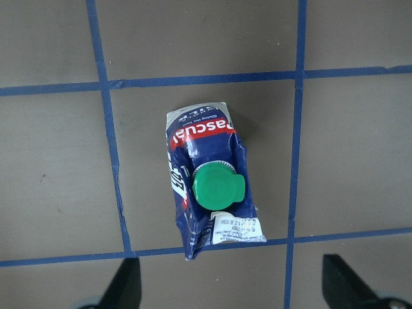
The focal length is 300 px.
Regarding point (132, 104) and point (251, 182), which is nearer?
point (132, 104)

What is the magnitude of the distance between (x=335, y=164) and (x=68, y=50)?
0.368m

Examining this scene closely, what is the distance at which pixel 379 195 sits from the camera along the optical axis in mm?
434

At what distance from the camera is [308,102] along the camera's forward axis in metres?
0.382

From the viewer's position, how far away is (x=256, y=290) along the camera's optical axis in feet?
1.555

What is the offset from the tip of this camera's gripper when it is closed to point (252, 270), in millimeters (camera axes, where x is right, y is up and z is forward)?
(58, -121, 301)

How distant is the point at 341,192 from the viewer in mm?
427

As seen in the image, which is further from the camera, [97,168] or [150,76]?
[97,168]

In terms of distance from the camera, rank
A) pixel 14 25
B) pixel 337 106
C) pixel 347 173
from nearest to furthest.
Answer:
pixel 14 25
pixel 337 106
pixel 347 173

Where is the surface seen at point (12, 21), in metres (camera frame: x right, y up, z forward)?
(-0.216, 0.147, 0.330)

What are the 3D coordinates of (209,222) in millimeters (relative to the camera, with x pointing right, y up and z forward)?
(2, -49, 214)

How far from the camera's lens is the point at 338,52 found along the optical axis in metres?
0.365

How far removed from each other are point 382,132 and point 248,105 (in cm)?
18.9

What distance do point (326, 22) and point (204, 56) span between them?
0.492 feet

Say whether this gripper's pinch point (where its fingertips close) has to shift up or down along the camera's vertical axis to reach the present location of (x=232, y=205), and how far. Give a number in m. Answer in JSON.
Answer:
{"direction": "up", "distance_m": 0.022}

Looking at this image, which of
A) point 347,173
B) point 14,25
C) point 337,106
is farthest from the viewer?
point 347,173

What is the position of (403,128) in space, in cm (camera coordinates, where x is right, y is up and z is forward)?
(26.5, 3.5, 40.3)

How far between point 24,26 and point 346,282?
15.27 inches

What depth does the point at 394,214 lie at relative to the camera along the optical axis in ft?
1.462

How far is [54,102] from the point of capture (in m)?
0.360

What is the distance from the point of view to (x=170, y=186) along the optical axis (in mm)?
406

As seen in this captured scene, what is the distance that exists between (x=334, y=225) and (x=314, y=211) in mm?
42

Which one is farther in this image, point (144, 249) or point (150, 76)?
point (144, 249)

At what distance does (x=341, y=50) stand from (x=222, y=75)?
0.487 feet

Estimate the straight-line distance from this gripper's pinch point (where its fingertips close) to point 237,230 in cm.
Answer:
4.4

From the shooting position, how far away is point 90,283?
447mm

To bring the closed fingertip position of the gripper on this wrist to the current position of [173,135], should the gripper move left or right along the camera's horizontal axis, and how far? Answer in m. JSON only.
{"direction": "left", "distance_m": 0.036}
